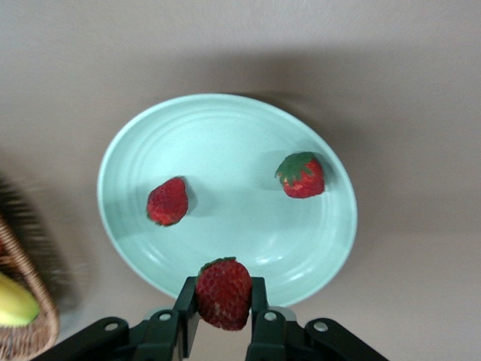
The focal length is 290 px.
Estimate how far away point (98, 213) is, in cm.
26.6
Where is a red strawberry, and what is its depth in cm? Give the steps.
Position in the image: (224, 281)
Edge pixels: (223, 258), (223, 329)
Apparent size = 329 − 258 = 71 px
True size ≈ 3.5 cm
Distance = focal length × true size ÷ apparent size = 290 × 3.5 ÷ 71 = 14.3 cm
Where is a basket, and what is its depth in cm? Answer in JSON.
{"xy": [22, 342], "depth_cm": 33.9}
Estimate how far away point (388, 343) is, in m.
0.300
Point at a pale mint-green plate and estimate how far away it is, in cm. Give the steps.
Position in the image: (226, 142)
Edge pixels: (98, 187), (356, 208)
Apparent size = √((356 − 98)² + (208 − 187)²) = 259 px
True size ≈ 18.8 cm
Distance = focal length × true size ÷ apparent size = 290 × 18.8 ÷ 259 = 21.1 cm
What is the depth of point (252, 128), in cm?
20.4
